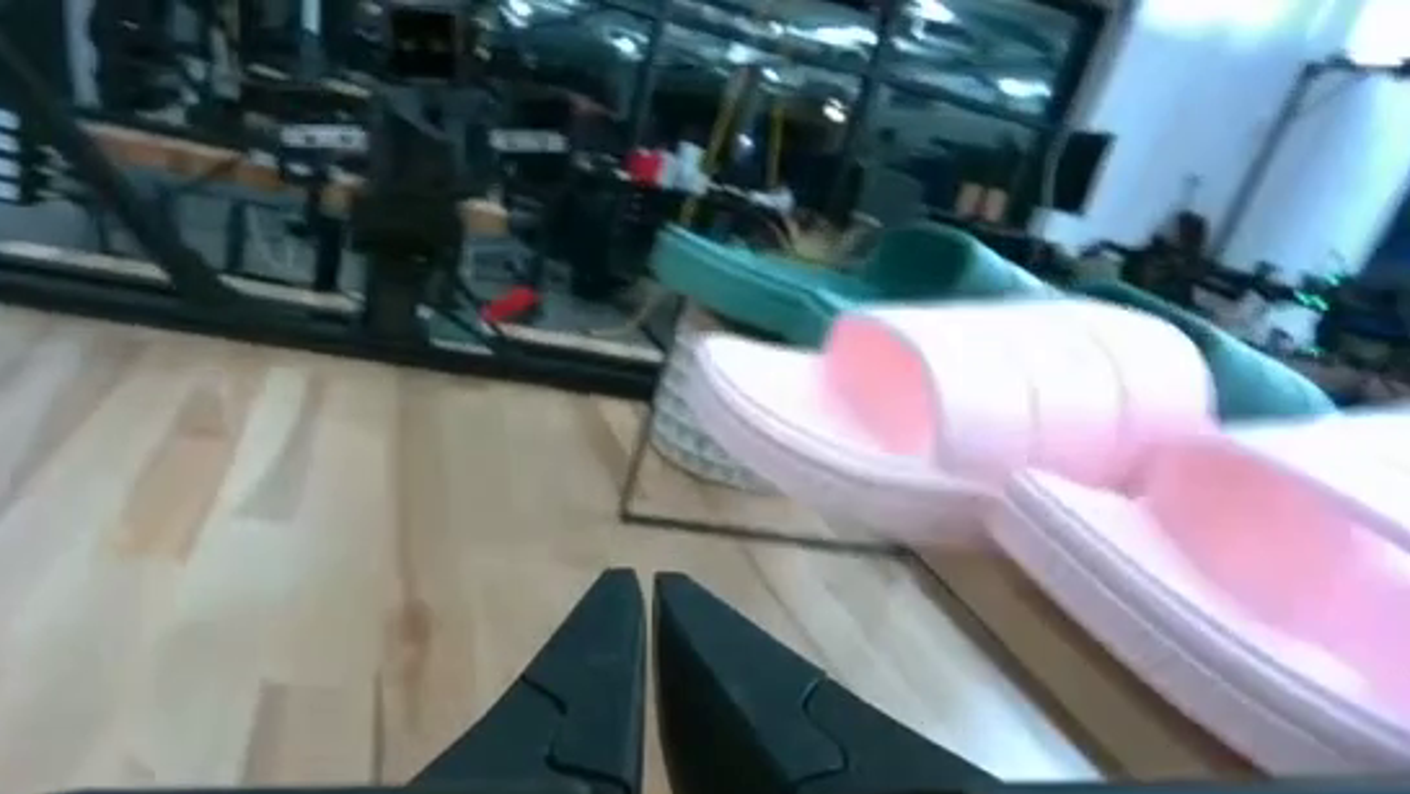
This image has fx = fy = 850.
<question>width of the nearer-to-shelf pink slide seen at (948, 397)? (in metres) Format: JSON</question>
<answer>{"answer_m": 0.063}</answer>
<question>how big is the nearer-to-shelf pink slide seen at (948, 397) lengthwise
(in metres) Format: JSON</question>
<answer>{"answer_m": 0.122}</answer>
